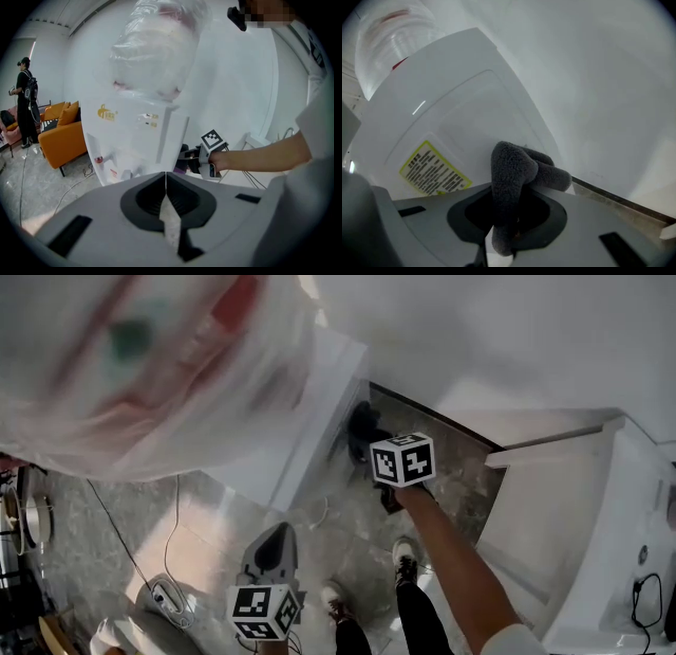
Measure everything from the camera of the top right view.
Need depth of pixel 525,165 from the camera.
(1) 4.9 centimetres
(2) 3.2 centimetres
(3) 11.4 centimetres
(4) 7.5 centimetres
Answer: (4) 7.5 centimetres
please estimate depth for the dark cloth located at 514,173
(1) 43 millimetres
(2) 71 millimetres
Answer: (2) 71 millimetres
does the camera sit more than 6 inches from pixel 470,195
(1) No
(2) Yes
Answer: (1) No
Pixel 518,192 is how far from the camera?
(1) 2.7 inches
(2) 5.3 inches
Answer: (1) 2.7 inches
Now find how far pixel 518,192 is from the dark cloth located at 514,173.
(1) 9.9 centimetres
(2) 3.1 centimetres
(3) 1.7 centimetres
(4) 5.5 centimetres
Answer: (3) 1.7 centimetres
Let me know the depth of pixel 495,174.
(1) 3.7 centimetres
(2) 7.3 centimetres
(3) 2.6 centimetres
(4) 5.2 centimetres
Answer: (2) 7.3 centimetres
